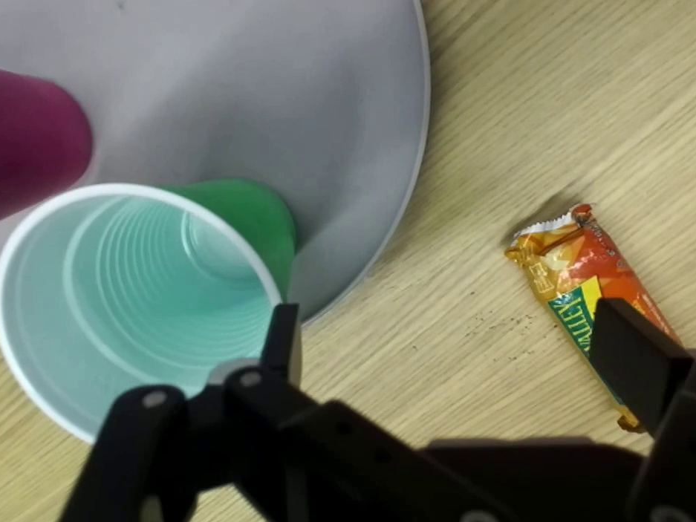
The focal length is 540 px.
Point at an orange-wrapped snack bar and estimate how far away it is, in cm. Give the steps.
Location: (615, 267)
Edge pixels: (554, 314), (628, 265)
Apparent size = √((628 - 554)² + (314 - 265)²) = 89 px
True size ≈ 4.0 cm
Distance from the camera = focal length · true size / apparent size = 540 · 4.0 / 89 = 24.3 cm
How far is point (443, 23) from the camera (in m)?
0.248
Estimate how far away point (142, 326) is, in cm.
22.6
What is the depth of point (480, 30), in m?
0.247
